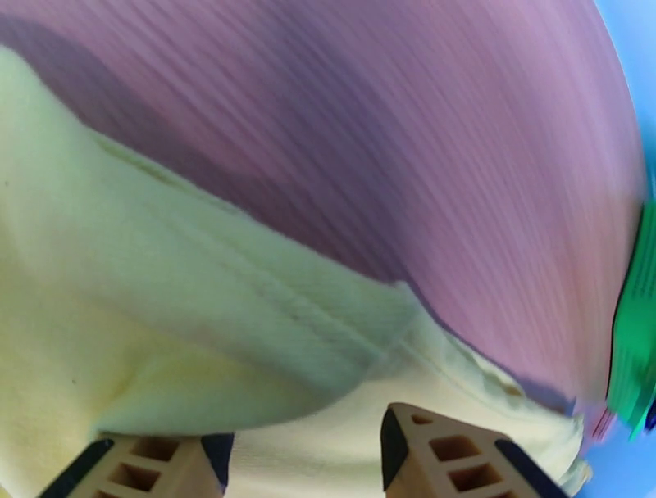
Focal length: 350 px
[request] Camera distance of point <492, 178>, in millimeters? Reply in plain English.
[reply] I'd say 117 mm.
[request] Camera distance of point <564, 82>, in millimeters? Reply in plain English.
[reply] I'd say 136 mm.
[request] Camera distance of the yellow cloth located at <205, 328>, in millimeters? Reply in plain English.
[reply] I'd say 82 mm.
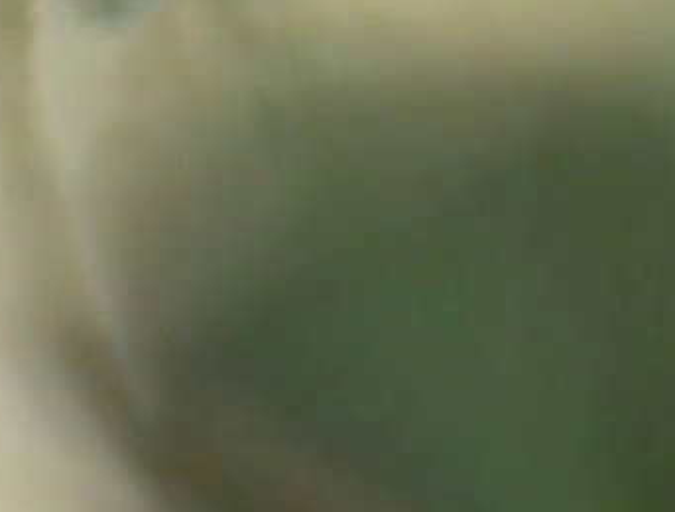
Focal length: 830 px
[request] Camera distance of the fabric located at <290, 253>, in millimeters? Reply in plain English.
[reply] I'd say 98 mm.
[request] Camera distance of point <229, 164>, in millimeters? Reply in plain English.
[reply] I'd say 99 mm.
[request] Camera distance of point <611, 99>, in millimeters? Reply in plain English.
[reply] I'd say 82 mm.
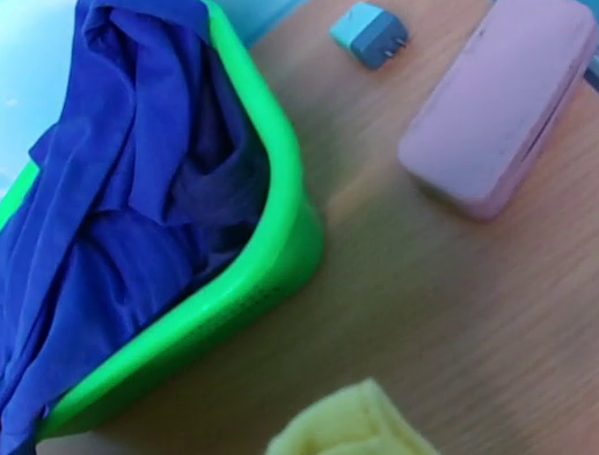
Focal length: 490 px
[request] Camera distance of the smooth pink oblong case located at <496, 103>, in millimeters? Reply in plain English.
[reply] I'd say 253 mm.
[request] Camera distance of the small blue-grey block located at <372, 34>, in millimeters? Reply in plain English.
[reply] I'd say 327 mm.
[request] Camera distance of point <582, 108>, in millimeters? Reply in plain English.
[reply] I'd say 249 mm.
